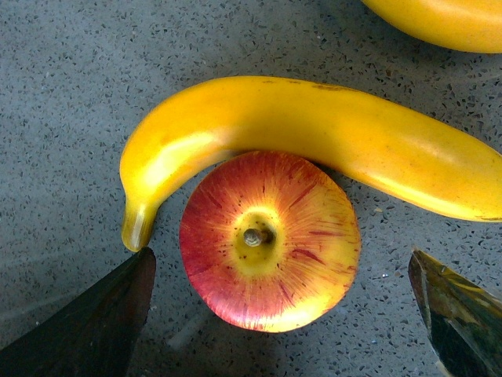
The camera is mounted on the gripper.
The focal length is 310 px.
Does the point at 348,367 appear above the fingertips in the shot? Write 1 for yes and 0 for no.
0
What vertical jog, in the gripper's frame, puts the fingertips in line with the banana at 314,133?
27 millimeters up
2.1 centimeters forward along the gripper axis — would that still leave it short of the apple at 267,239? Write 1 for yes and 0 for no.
0
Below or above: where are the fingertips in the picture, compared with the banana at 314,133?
Below
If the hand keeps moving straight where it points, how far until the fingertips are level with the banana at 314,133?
44 millimeters
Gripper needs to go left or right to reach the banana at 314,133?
Right
